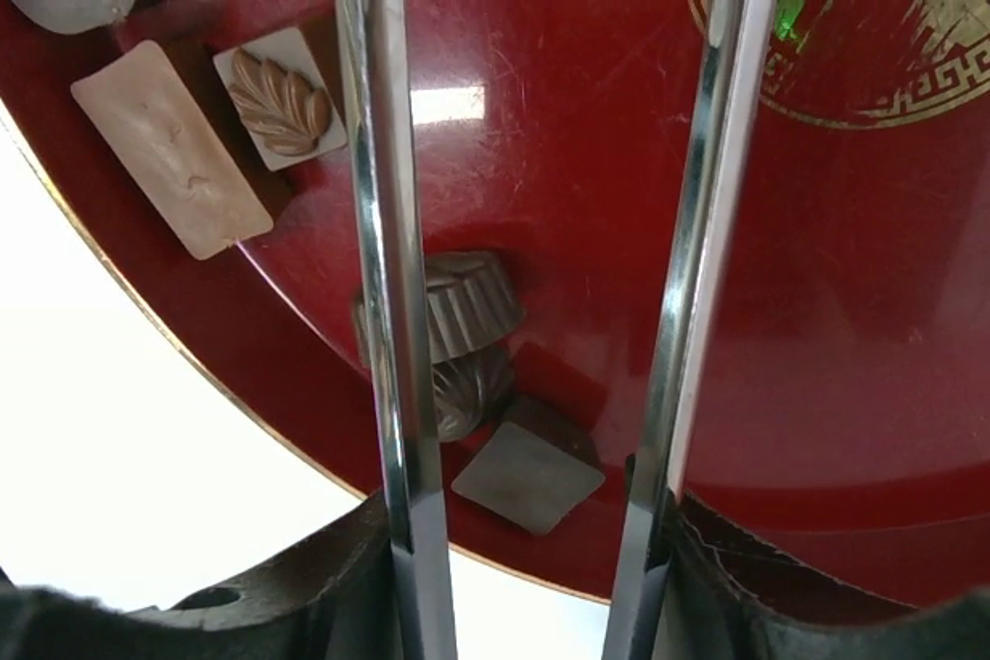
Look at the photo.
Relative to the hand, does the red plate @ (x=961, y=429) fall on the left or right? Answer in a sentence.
Relative to the gripper, the red plate @ (x=961, y=429) is on the right.
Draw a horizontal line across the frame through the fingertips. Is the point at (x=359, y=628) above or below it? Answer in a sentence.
In the frame, the point at (x=359, y=628) is below the fingertips.
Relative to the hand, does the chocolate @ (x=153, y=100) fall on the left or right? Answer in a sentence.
Relative to the gripper, the chocolate @ (x=153, y=100) is on the left.
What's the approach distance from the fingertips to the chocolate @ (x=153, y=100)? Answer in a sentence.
The chocolate @ (x=153, y=100) lies ahead of the gripper tips, along the gripper axis, by 3.2 centimeters.
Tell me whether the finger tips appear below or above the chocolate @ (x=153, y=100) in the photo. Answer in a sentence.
The finger tips appear below the chocolate @ (x=153, y=100) in the photo.
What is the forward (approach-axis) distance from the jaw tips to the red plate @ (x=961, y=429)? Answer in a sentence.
The gripper's remaining advance to be level with the red plate @ (x=961, y=429) is 1.2 centimeters.
